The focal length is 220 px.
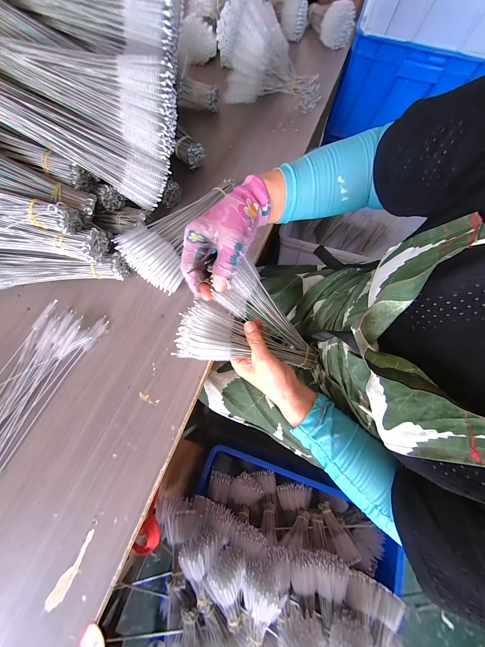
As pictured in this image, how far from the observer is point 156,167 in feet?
1.108

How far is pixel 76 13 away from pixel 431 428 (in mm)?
626

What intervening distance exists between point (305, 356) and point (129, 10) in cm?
53.5

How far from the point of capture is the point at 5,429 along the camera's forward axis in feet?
0.998

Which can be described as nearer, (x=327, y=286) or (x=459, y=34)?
(x=327, y=286)

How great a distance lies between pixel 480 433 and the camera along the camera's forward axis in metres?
0.152

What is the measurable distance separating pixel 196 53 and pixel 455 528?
3.454 ft

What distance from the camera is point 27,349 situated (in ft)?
1.101

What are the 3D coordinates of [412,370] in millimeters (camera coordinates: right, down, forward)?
(146, 40, 186)

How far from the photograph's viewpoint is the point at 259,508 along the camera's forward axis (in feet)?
2.189

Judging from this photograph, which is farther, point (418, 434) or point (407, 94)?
point (407, 94)

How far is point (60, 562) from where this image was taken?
0.263 m

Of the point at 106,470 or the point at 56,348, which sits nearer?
the point at 106,470

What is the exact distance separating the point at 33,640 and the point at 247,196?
1.797ft

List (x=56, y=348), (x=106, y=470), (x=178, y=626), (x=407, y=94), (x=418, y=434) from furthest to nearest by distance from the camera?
(x=407, y=94), (x=178, y=626), (x=56, y=348), (x=106, y=470), (x=418, y=434)

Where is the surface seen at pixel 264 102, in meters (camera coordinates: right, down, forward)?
(0.054, -0.548, 0.537)

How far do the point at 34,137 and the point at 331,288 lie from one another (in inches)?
19.46

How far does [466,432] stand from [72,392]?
450mm

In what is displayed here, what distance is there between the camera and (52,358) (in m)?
0.328

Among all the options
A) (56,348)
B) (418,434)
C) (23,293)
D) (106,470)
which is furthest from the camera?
(23,293)

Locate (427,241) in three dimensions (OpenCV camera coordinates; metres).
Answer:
(0.173, -0.077, 0.204)

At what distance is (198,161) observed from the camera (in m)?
0.466

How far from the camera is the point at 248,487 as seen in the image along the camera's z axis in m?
0.647
